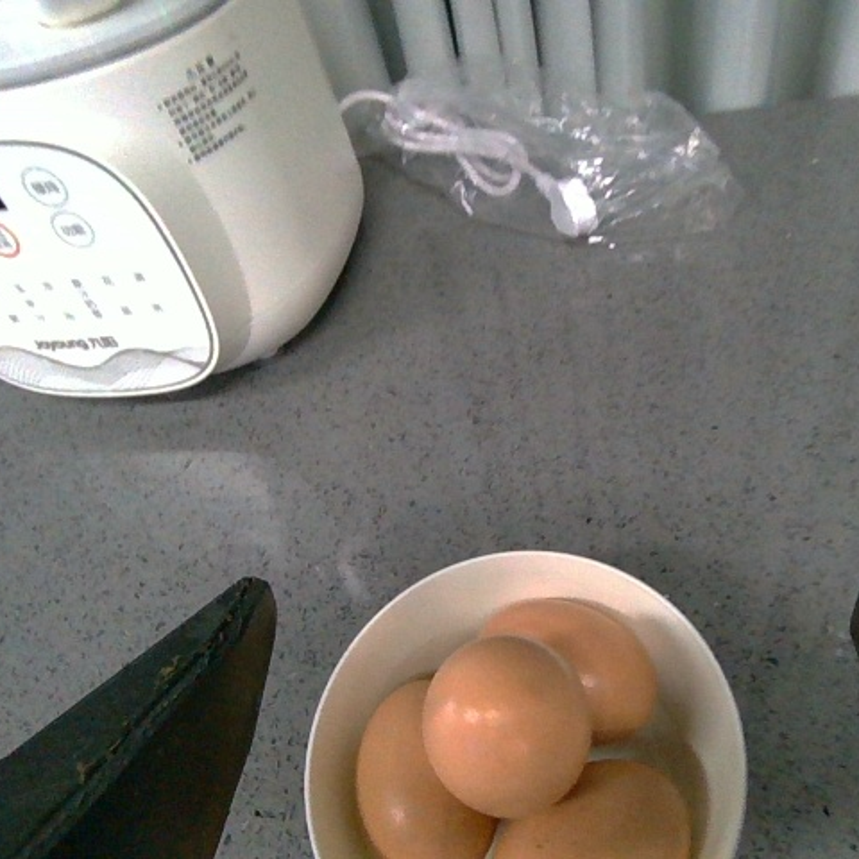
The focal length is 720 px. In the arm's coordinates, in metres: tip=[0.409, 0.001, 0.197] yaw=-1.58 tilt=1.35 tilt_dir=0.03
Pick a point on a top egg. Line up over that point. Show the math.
Top egg: pixel (503, 722)
Where the gripper would land: (606, 844)
Gap right in the picture ~ -0.018 m
Gap up in the picture ~ 0.015 m
Picture right, in the arm's axes = (cos(yaw), sin(yaw)) = (cos(-1.58), sin(-1.58)) = (-0.009, -1.000)
Picture up, in the arm's axes = (-sin(yaw), cos(yaw)) = (1.000, -0.009)
Move = gap right * picture right + gap up * picture up = -0.018 * (-0.009, -1.000) + 0.015 * (1.000, -0.009) = (0.015, 0.018) m
Goal = tip + move = (0.409, 0.001) + (0.015, 0.018) = (0.424, 0.019) m
Distance to move = sqrt(0.015**2 + 0.018**2) = 0.023 m
Already lined up (within 0.02 m)? 0.023 >= 0.02, so no
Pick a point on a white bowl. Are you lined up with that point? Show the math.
White bowl: pixel (387, 650)
Where the gripper would land: (606, 844)
Gap right in the picture ~ -0.061 m
Gap up in the picture ~ 0.057 m
Picture right, in the arm's axes = (cos(yaw), sin(yaw)) = (cos(-1.58), sin(-1.58)) = (-0.009, -1.000)
Picture up, in the arm's axes = (-sin(yaw), cos(yaw)) = (1.000, -0.009)
Move = gap right * picture right + gap up * picture up = -0.061 * (-0.009, -1.000) + 0.057 * (1.000, -0.009) = (0.058, 0.060) m
Goal = tip + move = (0.409, 0.001) + (0.058, 0.060) = (0.467, 0.061) m
Distance to move = sqrt(0.058**2 + 0.060**2) = 0.083 m
Lined up (within 0.02 m)? 0.083 >= 0.02, so no
